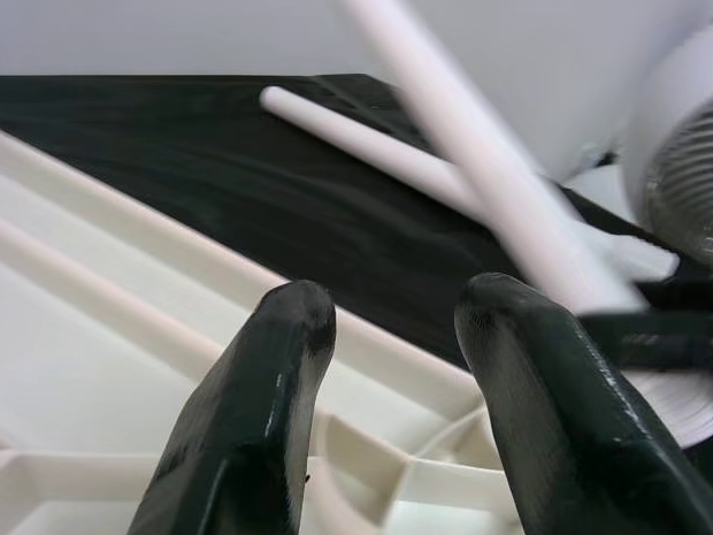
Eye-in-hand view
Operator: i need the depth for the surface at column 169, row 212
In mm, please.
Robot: 304
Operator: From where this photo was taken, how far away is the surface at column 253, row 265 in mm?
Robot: 250
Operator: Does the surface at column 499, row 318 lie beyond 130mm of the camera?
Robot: No
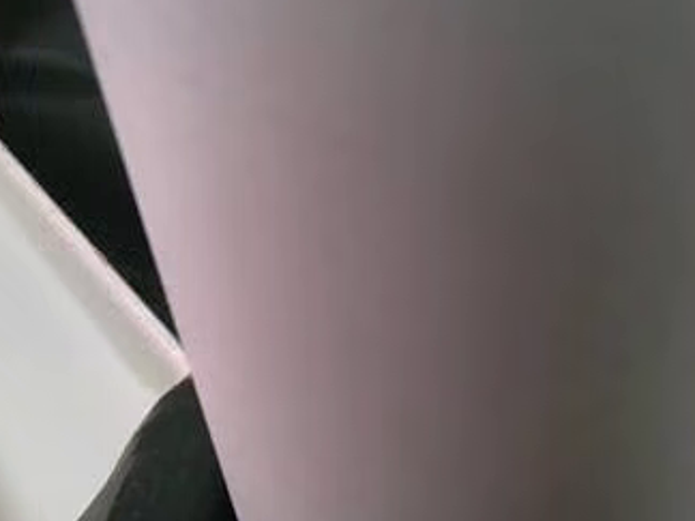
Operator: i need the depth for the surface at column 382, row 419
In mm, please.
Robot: 50
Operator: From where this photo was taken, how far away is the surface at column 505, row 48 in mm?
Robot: 44
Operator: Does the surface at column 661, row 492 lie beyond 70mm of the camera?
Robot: No
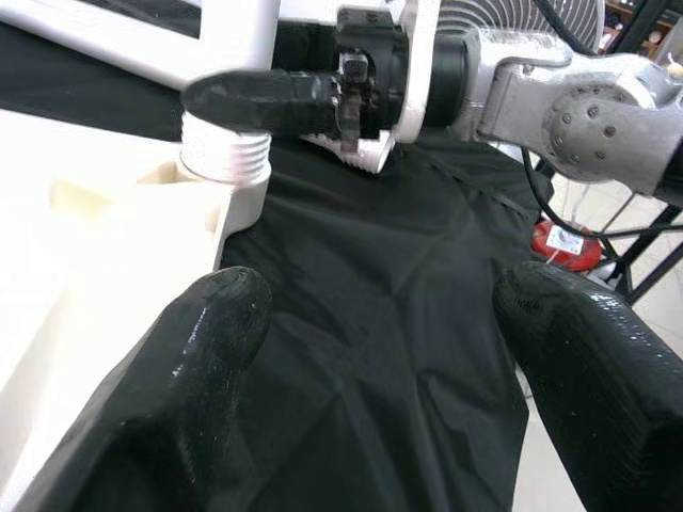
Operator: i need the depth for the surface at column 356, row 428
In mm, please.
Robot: 217
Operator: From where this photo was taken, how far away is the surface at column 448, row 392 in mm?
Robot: 250
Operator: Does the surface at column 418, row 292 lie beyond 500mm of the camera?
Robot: No
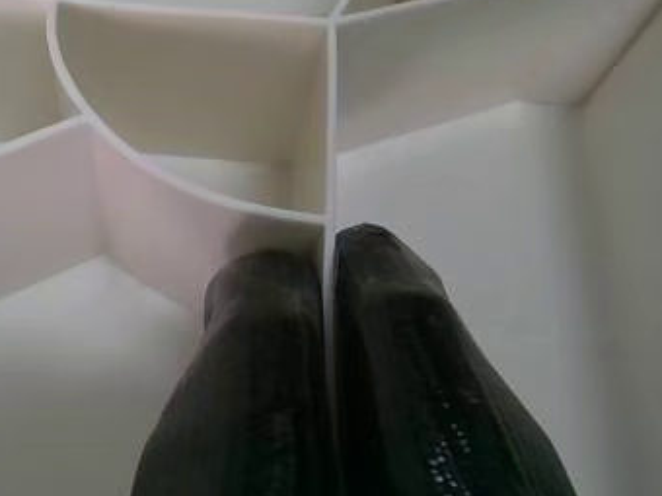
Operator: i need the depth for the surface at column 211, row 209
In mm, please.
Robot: 94
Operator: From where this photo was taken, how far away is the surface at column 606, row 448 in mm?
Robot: 111
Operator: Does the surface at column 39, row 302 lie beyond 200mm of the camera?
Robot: No
